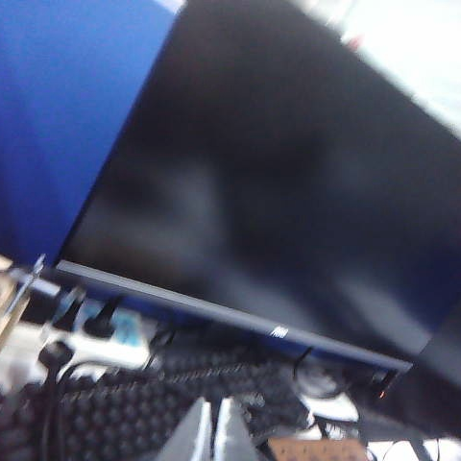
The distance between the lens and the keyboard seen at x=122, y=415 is 46.4cm.
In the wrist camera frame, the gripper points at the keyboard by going down.
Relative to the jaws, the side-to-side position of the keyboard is 13.7cm left.
